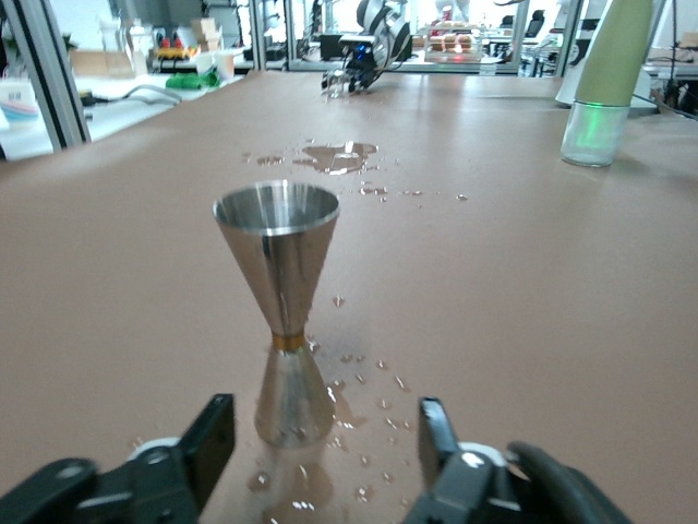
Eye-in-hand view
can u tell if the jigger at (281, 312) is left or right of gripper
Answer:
left
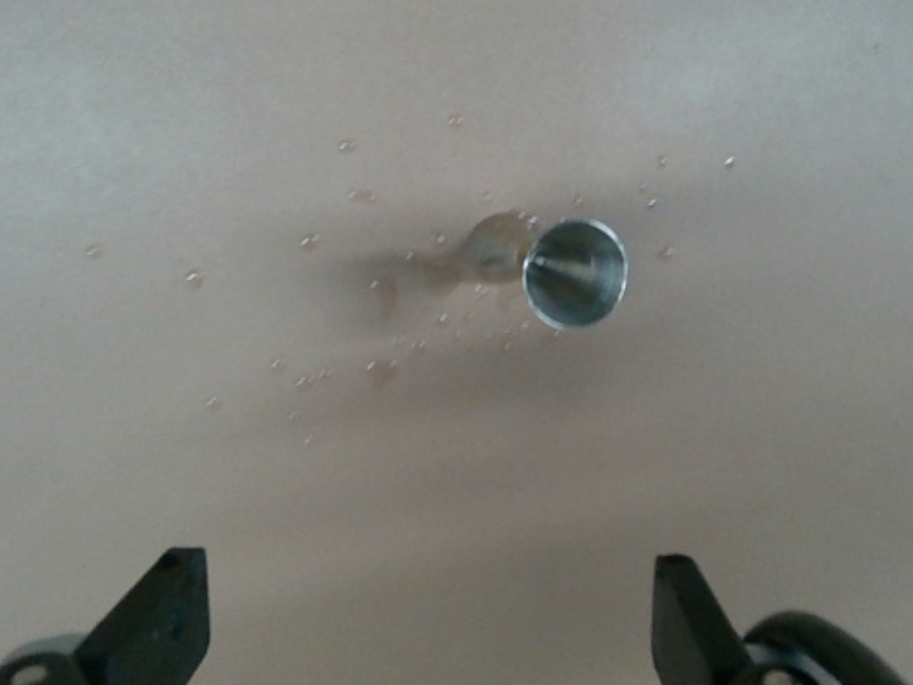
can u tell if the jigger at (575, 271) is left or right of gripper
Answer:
right
